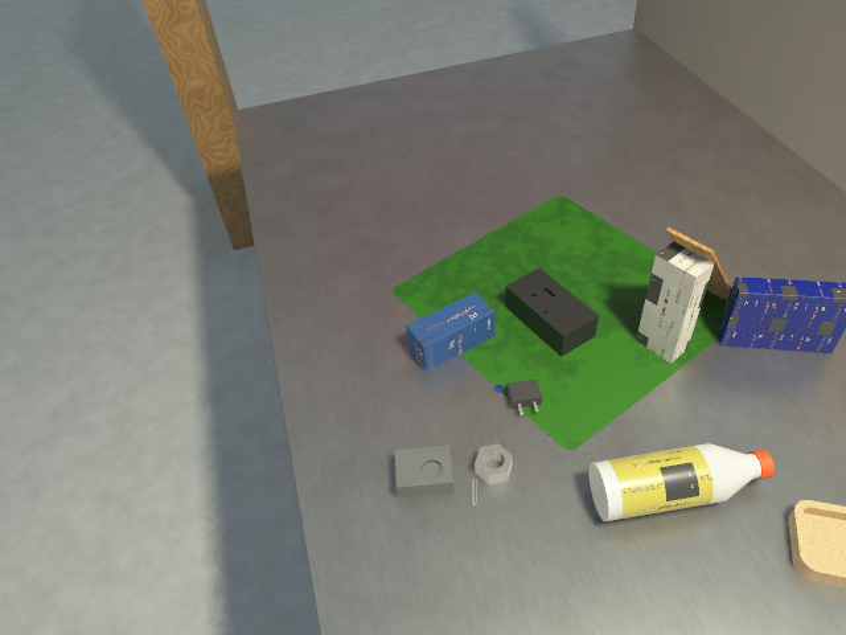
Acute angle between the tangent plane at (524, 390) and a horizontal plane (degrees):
0
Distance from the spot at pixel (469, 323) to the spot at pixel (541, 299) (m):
0.11
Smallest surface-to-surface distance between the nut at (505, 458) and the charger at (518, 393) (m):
0.06
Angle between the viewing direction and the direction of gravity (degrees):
44
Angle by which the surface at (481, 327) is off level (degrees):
89
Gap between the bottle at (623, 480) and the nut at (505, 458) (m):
0.09
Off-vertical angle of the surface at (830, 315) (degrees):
0
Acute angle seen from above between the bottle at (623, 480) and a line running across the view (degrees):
8
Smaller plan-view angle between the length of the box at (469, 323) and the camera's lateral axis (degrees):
31
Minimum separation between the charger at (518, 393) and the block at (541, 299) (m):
0.06
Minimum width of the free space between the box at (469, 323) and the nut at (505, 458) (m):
0.15
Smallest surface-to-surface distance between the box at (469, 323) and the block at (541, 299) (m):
0.04
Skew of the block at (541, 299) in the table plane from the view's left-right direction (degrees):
56
